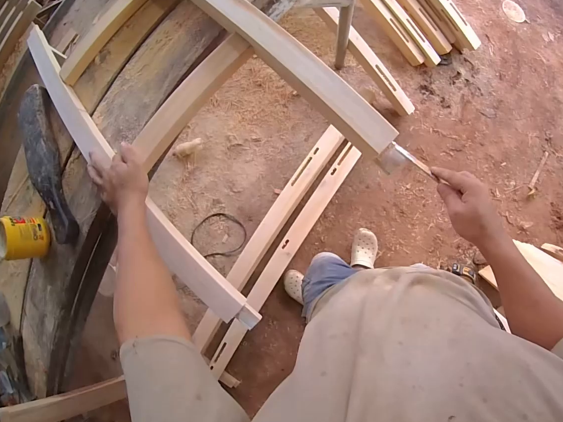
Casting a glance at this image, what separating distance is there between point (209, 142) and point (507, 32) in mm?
1722

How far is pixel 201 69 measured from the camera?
1.639 ft

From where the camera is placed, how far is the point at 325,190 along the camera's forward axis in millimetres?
1268

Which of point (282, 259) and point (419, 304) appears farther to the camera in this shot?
point (282, 259)

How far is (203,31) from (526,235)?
1.594m

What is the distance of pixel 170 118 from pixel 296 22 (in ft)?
3.786

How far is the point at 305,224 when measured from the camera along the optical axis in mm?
1290

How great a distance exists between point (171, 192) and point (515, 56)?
1946 mm

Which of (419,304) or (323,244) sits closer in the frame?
(419,304)

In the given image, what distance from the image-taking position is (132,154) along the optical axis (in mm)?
492

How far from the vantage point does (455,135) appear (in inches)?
48.58

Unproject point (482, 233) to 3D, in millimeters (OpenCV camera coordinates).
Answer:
(286, 34, 371)

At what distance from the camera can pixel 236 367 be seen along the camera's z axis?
133.3cm

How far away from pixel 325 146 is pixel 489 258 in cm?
96.5

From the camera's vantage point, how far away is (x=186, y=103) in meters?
0.505

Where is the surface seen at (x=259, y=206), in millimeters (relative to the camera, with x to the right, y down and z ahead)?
(-98, -21, 1363)

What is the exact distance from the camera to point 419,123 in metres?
1.263

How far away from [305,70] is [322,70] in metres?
0.026

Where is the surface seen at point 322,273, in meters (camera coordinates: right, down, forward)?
(0.096, 0.149, 0.713)

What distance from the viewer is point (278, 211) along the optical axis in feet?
4.201
